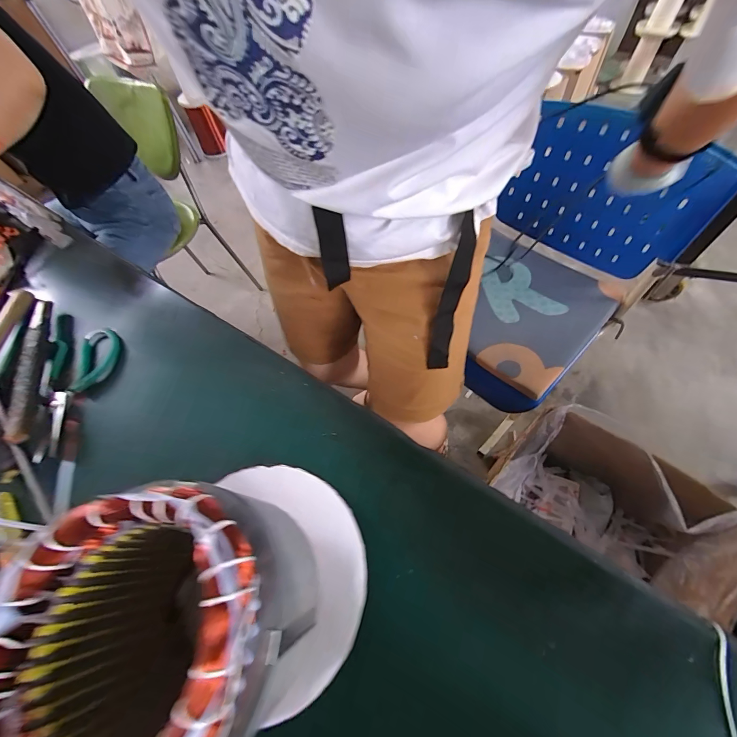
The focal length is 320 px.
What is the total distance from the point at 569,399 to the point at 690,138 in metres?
0.955

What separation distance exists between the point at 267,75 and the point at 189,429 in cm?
38.8

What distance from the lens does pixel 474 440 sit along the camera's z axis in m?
1.144

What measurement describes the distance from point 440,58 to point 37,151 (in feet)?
3.647

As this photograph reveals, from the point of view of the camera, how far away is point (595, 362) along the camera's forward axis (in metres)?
1.217

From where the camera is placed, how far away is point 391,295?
438mm

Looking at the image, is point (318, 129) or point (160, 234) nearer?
point (318, 129)

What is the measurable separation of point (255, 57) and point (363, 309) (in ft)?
1.016

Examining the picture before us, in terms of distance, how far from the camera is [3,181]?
29.68 inches

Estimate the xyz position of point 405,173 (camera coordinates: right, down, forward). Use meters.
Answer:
(0.032, -0.164, 0.273)

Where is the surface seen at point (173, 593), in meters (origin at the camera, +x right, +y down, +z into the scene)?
(-0.172, 0.198, 0.285)

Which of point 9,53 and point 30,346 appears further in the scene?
point 9,53

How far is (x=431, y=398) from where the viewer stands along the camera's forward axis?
536 millimetres

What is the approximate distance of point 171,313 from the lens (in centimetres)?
50.5

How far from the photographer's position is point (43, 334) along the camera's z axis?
473 mm

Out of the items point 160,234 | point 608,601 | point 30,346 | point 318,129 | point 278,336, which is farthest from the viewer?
point 278,336

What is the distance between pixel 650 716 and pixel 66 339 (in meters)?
0.775

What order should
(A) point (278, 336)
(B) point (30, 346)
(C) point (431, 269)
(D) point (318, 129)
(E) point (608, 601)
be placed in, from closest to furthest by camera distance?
1. (D) point (318, 129)
2. (E) point (608, 601)
3. (C) point (431, 269)
4. (B) point (30, 346)
5. (A) point (278, 336)

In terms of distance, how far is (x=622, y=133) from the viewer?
670mm

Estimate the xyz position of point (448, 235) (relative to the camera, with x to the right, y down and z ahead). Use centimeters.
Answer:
(8.9, -14.9, 36.1)

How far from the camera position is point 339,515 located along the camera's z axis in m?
0.319

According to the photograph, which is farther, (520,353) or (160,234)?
(160,234)

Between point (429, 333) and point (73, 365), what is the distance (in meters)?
0.501
